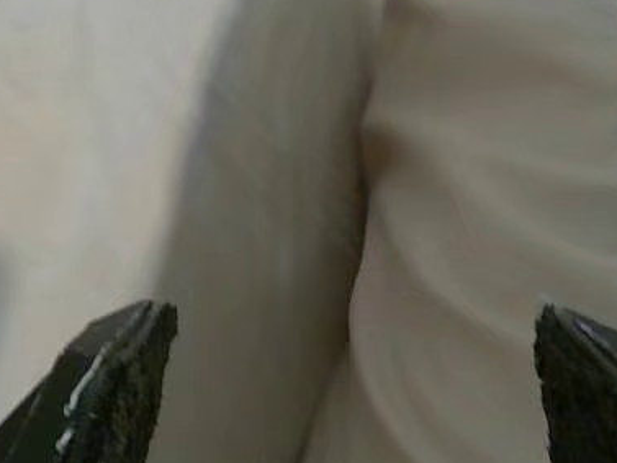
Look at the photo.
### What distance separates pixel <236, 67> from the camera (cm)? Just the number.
26.1

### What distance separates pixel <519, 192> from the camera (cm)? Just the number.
22.3

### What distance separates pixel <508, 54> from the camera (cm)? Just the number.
25.8

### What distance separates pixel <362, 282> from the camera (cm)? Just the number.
28.0

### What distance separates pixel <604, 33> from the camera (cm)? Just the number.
23.5

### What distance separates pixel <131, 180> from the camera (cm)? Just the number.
19.9

